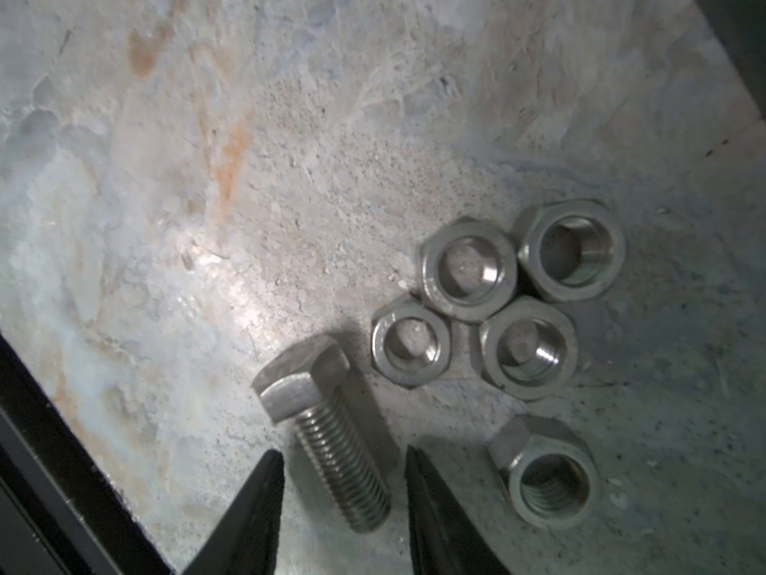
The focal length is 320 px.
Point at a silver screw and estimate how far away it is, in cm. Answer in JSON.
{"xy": [295, 384], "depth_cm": 7.9}
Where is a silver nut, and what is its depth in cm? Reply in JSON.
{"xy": [541, 458], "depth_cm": 9.0}
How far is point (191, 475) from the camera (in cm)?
10.8
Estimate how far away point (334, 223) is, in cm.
9.8
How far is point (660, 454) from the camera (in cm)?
9.3
